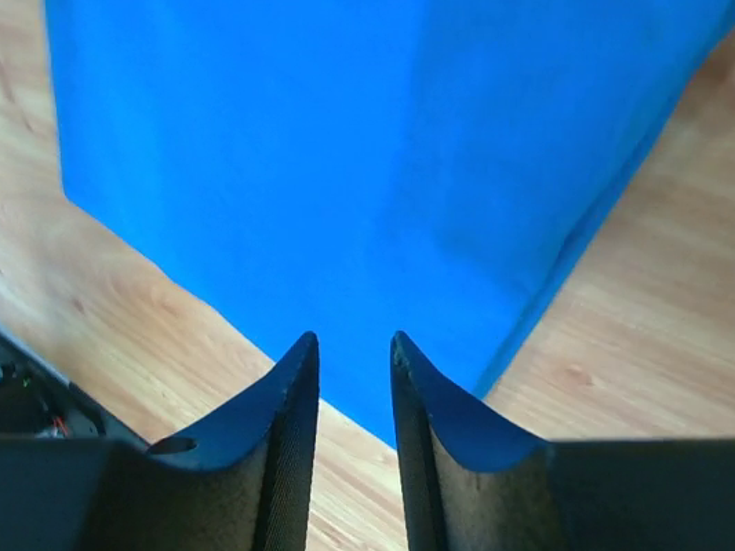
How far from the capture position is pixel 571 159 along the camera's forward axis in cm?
13.9

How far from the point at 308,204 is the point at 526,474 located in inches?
6.35

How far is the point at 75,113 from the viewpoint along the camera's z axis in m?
0.24

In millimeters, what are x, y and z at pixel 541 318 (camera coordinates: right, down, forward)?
(60, 15, 187)

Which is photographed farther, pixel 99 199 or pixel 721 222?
pixel 99 199

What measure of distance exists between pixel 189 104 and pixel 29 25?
16.1 cm

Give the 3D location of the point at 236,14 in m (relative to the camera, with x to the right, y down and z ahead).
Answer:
(-0.043, -0.086, 0.173)

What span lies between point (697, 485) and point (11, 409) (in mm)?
592

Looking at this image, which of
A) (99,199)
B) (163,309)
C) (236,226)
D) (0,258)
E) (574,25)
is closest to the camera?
(574,25)

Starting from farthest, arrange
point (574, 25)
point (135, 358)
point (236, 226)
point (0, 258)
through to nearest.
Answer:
point (0, 258), point (135, 358), point (236, 226), point (574, 25)

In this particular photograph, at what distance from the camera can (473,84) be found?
143 mm

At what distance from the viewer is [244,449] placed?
70mm

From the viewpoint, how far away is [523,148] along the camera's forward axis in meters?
0.14

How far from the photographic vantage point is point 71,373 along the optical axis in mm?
489

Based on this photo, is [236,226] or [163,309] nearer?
[236,226]

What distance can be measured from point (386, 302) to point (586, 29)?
4.17 inches

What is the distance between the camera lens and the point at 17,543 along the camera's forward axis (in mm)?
30

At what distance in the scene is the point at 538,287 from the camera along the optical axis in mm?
163

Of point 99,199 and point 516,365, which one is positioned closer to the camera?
point 516,365

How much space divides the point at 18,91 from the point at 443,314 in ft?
1.00

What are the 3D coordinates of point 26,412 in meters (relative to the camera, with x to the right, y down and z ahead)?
(-0.325, 0.131, 0.499)

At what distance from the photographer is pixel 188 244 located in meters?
0.24

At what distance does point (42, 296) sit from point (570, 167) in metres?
0.46
